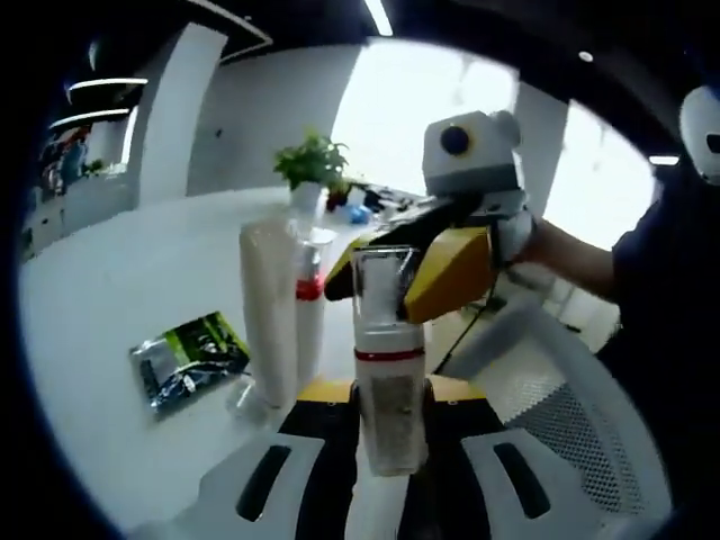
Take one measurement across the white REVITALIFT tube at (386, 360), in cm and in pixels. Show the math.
Actual size ~ 2.6 cm
Edges: (356, 362), (425, 359)
Size in pixels = sqrt((425 - 356)**2 + (362 - 359)**2) = 69 px
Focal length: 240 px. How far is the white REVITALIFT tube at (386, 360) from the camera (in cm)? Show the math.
Depth = focal length * actual size / size in pixels = 240 * 2.6 / 69 = 9.0 cm
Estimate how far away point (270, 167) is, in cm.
225.7
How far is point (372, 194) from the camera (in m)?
1.341
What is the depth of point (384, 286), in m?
0.084
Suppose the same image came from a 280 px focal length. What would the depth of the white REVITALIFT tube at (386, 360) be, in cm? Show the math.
Depth = focal length * actual size / size in pixels = 280 * 2.6 / 69 = 10.6 cm
